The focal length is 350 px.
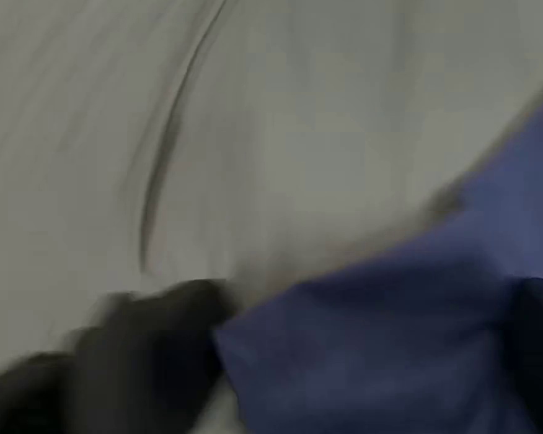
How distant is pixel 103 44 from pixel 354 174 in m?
0.165

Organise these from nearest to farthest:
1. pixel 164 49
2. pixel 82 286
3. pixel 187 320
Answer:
1. pixel 187 320
2. pixel 82 286
3. pixel 164 49

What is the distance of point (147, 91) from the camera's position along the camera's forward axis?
155 millimetres

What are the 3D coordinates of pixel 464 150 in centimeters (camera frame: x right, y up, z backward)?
(6.8, 2.2, -11.0)

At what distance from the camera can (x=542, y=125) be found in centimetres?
10.9

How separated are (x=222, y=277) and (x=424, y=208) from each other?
7.0cm

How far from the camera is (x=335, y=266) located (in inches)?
4.36

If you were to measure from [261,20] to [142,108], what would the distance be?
0.071 meters

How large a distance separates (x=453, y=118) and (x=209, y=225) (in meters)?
0.098

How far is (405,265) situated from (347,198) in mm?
35

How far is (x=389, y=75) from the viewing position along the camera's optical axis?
0.127 m

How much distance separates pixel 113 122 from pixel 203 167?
0.058 metres

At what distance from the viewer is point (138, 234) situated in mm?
132

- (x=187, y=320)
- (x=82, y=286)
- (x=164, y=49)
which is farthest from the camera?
(x=164, y=49)

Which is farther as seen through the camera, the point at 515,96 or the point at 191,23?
the point at 191,23

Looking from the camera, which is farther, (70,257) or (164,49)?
(164,49)

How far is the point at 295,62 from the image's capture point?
140mm

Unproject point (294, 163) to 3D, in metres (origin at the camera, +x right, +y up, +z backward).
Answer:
(0.008, 0.019, -0.125)

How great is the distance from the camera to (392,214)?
0.364ft

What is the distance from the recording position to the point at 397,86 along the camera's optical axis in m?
0.125

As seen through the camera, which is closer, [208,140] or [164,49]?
[208,140]

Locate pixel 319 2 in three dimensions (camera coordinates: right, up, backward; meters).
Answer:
(0.020, 0.104, -0.150)

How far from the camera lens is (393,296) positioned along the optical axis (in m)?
0.123
